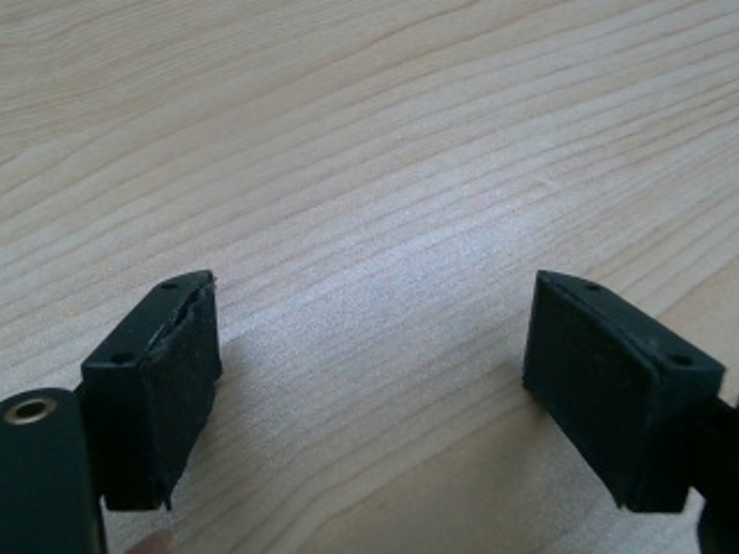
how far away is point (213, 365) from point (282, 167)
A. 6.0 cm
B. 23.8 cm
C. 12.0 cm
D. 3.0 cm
A
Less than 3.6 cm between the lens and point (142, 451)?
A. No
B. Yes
A
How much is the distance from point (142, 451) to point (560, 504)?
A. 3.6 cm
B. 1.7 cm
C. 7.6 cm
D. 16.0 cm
C
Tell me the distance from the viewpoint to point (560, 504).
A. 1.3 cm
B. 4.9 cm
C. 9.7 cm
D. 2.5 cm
C
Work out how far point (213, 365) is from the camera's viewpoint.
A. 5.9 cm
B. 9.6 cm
B
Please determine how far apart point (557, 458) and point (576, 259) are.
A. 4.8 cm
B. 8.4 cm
A
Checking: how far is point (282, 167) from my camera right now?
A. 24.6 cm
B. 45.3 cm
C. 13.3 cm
C
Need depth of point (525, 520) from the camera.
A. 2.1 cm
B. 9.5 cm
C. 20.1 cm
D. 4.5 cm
B
